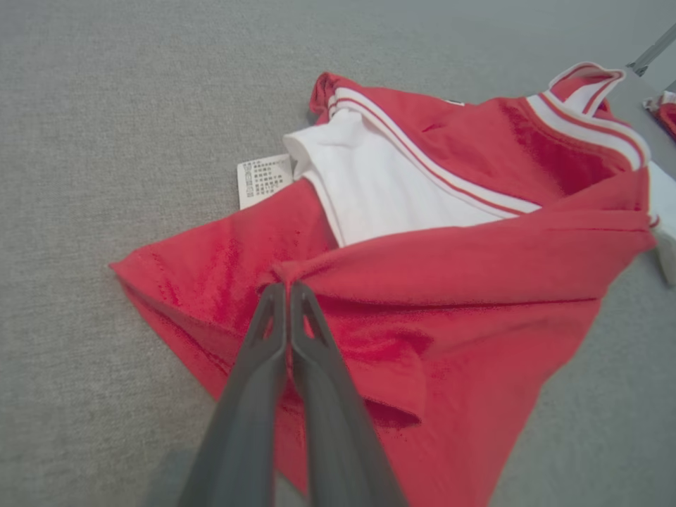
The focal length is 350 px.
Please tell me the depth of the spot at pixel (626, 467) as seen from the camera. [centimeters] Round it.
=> 18 cm
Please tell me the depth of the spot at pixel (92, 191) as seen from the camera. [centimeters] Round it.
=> 14 cm
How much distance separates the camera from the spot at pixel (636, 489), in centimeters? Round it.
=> 18 cm
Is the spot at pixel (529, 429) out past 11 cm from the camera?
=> yes
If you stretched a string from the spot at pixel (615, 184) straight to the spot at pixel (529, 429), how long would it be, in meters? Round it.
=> 0.13 m
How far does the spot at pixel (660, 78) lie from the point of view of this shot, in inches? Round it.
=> 41 in
